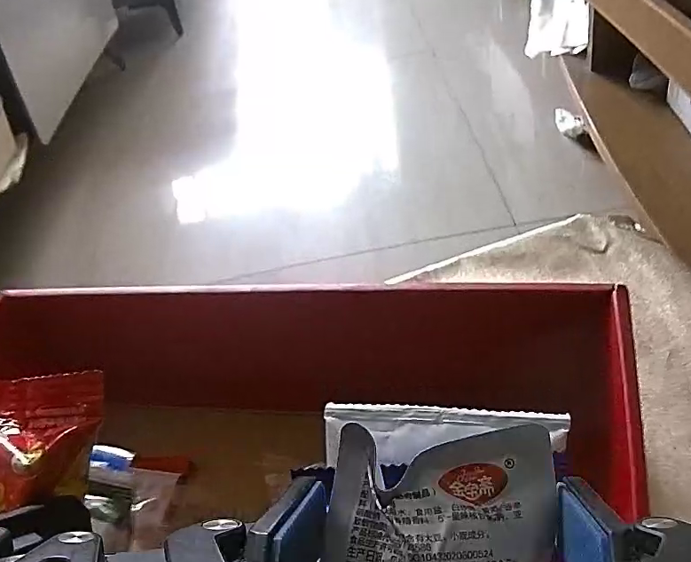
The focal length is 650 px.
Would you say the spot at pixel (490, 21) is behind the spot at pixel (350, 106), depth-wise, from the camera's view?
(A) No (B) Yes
(B) Yes
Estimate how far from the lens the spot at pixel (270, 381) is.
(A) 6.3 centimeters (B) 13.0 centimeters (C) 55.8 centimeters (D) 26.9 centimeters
(D) 26.9 centimeters
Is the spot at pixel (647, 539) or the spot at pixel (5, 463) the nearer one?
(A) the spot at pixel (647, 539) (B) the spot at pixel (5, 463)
(A) the spot at pixel (647, 539)
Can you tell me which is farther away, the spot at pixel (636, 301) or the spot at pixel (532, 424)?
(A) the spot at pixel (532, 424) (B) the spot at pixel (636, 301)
(B) the spot at pixel (636, 301)
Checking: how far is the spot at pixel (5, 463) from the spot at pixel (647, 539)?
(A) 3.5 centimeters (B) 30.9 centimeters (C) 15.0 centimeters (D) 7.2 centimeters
(C) 15.0 centimeters
